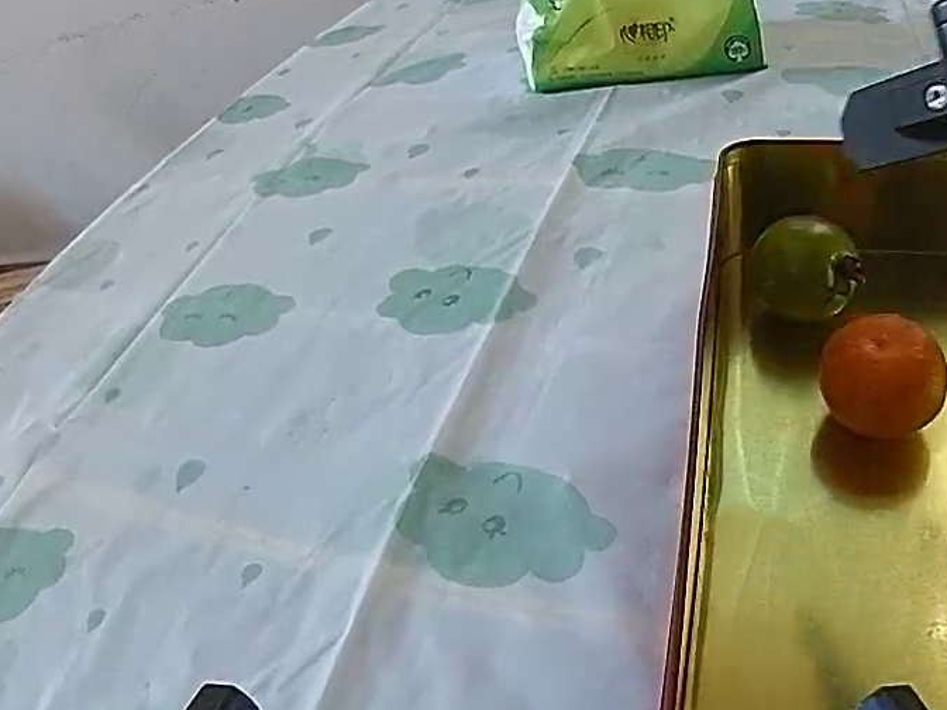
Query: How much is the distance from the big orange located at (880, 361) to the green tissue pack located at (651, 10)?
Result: 297 millimeters
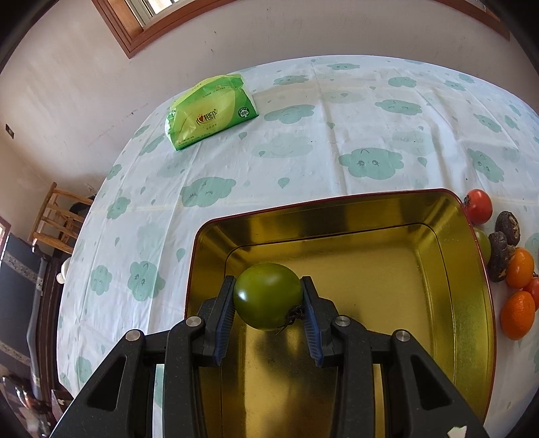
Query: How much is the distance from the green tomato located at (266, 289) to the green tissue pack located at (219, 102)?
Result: 250 millimeters
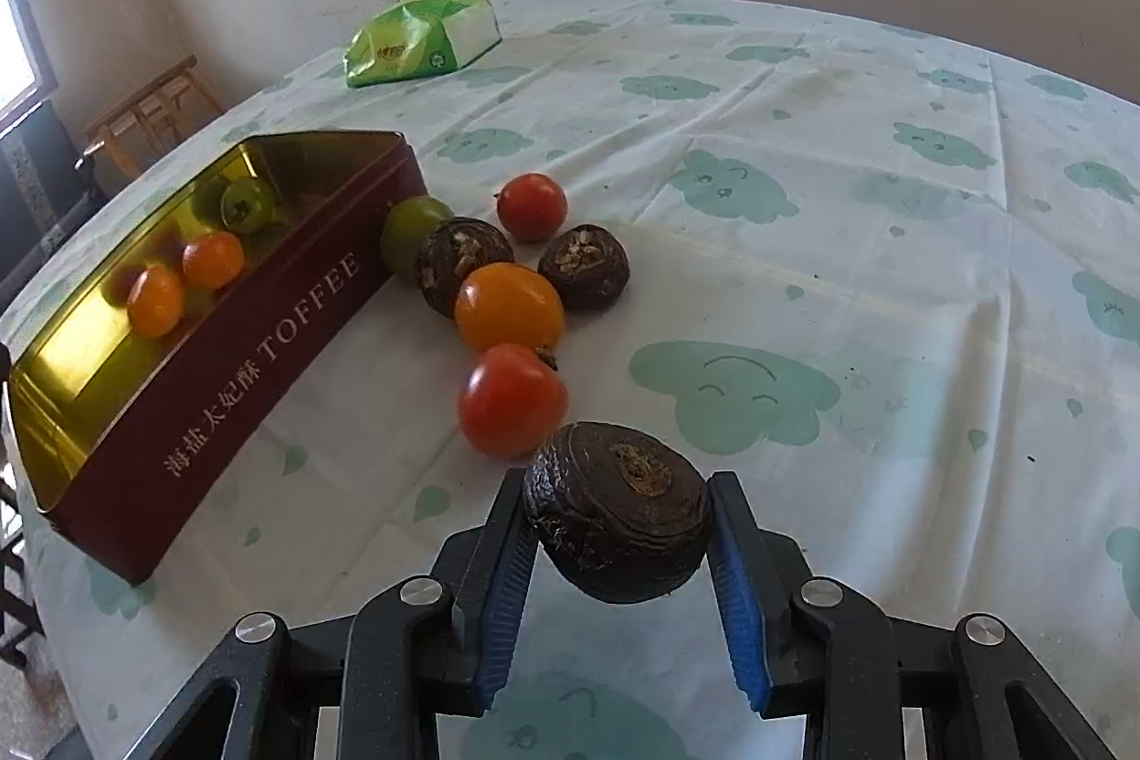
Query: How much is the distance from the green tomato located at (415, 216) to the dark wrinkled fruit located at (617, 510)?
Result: 169 millimeters
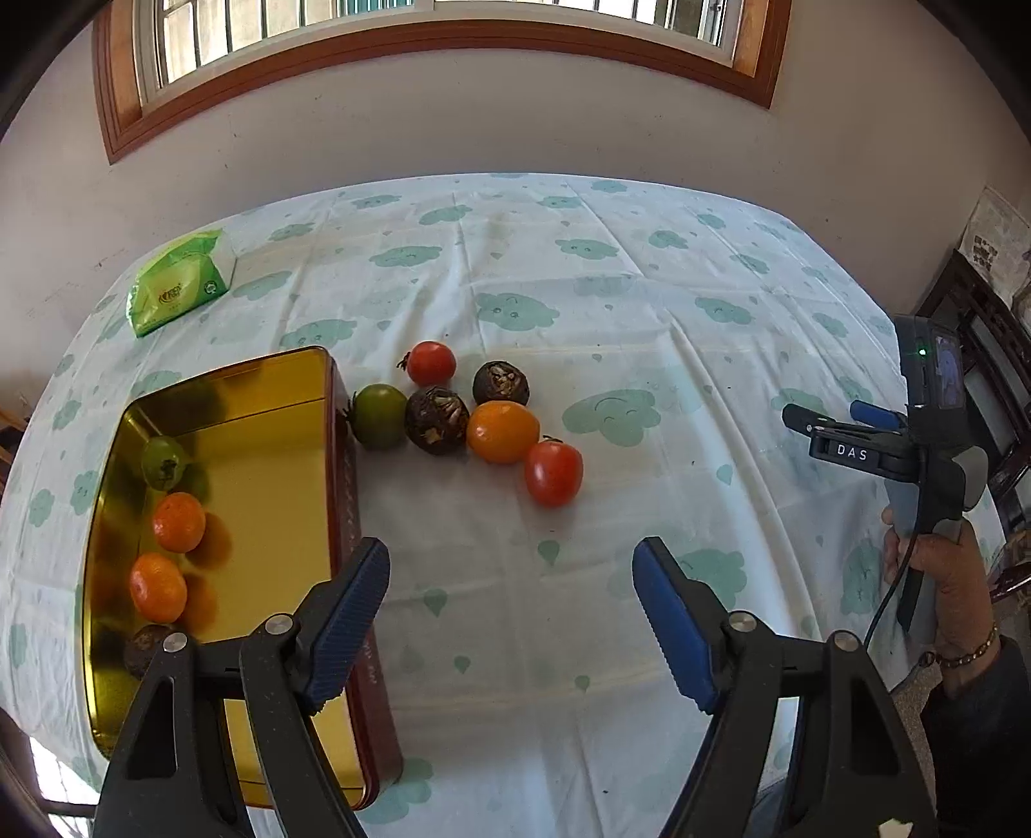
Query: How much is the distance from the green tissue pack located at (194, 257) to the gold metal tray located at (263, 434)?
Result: 252 millimeters
